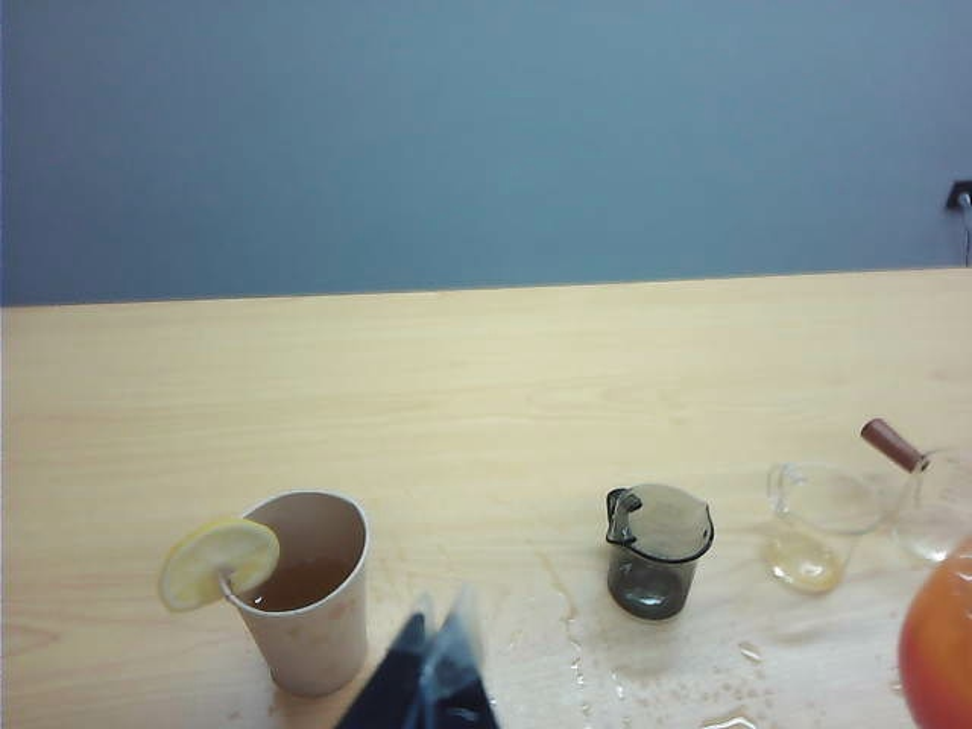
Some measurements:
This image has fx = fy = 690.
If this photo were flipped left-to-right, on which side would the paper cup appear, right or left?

right

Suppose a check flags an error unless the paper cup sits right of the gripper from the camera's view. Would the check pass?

no

